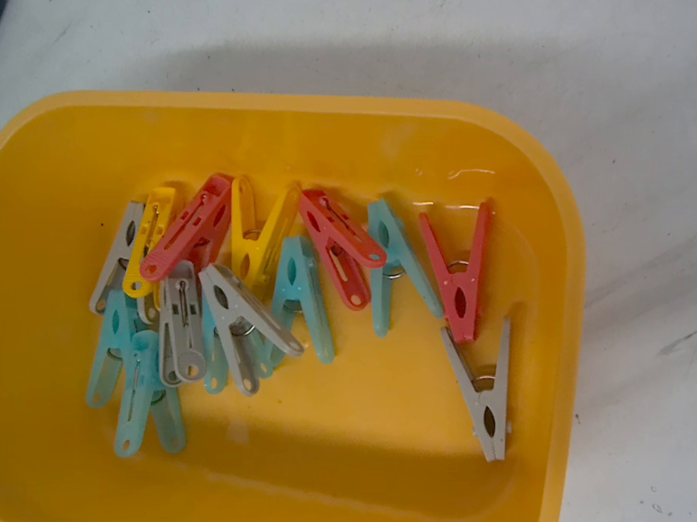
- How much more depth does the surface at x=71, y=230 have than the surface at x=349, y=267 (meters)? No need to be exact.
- Something like 0.04 m.
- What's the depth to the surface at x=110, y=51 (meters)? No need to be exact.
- It's about 0.32 m away.
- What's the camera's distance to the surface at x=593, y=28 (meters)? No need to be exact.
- The surface at x=593, y=28 sits about 0.21 m away.
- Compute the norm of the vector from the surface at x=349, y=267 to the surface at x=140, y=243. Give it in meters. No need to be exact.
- Best guess: 0.10 m.
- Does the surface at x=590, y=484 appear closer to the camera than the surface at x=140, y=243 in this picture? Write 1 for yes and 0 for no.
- 1
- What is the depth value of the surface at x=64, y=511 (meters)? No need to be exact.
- Close to 0.23 m.
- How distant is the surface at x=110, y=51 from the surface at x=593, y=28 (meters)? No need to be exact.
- Looks like 0.25 m.
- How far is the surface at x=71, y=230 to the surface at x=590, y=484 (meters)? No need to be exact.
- approx 0.26 m
